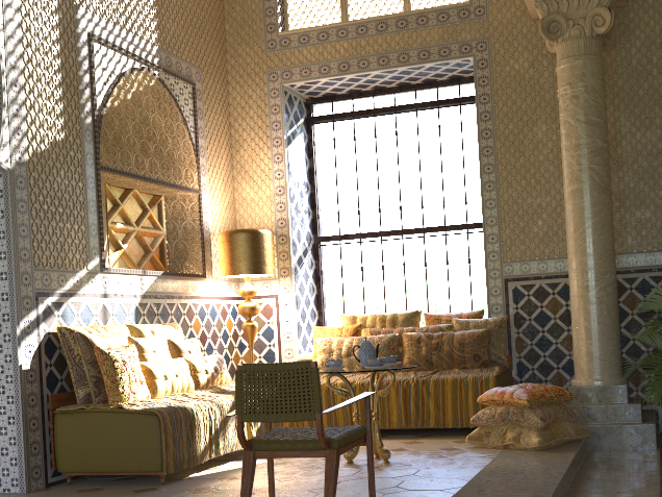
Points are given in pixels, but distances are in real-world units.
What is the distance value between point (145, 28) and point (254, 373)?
6.63 metres

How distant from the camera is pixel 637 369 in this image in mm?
11122

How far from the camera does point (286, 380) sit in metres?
6.40

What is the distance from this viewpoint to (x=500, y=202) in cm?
1242

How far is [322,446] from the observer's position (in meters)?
6.37

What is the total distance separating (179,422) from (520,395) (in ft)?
11.9

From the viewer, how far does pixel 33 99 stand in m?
9.54

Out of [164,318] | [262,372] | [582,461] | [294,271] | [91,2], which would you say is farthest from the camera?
[294,271]

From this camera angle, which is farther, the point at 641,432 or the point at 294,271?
the point at 294,271

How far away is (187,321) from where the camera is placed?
12.1m

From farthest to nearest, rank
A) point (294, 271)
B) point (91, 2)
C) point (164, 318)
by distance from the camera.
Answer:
1. point (294, 271)
2. point (164, 318)
3. point (91, 2)

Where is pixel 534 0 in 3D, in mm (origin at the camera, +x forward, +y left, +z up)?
(11397, -2484, 3010)

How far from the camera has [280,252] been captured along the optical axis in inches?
529

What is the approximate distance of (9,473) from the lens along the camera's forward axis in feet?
29.0

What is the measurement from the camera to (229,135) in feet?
45.3

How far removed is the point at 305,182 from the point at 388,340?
3.24 meters

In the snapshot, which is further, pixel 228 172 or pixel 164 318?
pixel 228 172

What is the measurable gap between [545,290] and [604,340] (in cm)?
136

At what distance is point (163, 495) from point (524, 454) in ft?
12.0

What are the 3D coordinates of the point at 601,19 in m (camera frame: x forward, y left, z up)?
(11.18, -3.25, 2.74)

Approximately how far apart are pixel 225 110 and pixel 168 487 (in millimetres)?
6637

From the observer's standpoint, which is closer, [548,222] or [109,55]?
[109,55]

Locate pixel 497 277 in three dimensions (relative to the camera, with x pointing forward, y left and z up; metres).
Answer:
(12.36, -2.24, -0.39)
